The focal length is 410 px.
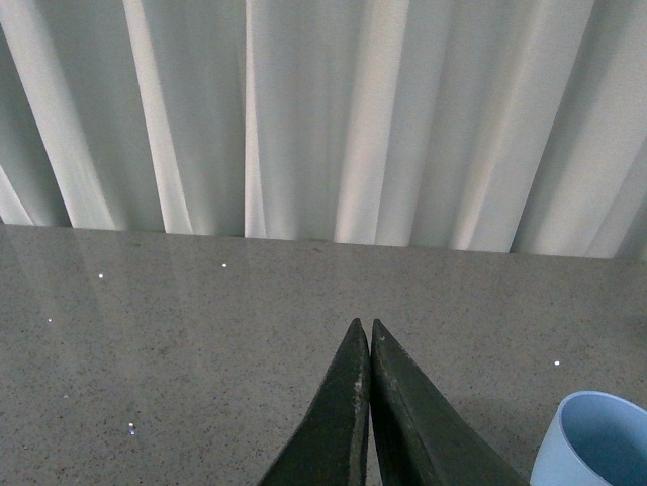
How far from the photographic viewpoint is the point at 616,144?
1.764 ft

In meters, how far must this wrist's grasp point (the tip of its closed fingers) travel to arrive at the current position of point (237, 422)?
0.323

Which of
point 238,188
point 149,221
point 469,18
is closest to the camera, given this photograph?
point 469,18

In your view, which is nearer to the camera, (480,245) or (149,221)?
(480,245)

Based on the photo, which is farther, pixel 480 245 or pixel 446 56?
pixel 480 245

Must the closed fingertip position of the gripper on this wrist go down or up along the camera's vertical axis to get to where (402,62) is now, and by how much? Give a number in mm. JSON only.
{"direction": "up", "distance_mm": 254}

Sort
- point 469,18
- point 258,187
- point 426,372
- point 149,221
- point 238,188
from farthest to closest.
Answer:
point 149,221
point 238,188
point 258,187
point 469,18
point 426,372

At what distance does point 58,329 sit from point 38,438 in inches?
5.92

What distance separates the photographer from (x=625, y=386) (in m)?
0.433

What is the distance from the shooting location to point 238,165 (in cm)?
62.3

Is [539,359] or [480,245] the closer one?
[539,359]

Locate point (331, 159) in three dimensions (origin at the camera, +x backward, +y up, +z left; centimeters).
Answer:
(-61.0, 13.5, -1.2)

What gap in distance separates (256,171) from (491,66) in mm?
345

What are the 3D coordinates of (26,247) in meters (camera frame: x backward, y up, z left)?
(-0.620, 0.002, 0.460)

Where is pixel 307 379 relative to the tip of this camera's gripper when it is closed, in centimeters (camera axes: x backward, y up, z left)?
(-32.3, -11.5, 2.5)

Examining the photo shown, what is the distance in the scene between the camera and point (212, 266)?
23.29 inches

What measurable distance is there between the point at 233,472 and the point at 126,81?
51.0cm

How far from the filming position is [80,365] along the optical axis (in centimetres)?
42.8

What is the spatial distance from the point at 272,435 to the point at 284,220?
0.350m

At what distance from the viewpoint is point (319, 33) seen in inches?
20.00

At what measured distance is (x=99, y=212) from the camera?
64.7cm

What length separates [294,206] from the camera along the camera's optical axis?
0.632 meters

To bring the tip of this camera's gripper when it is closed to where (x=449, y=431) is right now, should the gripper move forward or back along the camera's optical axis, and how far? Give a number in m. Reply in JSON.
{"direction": "back", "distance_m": 0.038}

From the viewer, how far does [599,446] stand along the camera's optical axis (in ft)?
0.972

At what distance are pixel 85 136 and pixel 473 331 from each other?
59.2 centimetres

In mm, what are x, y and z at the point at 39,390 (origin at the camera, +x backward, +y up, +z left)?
(-399, -141, 283)
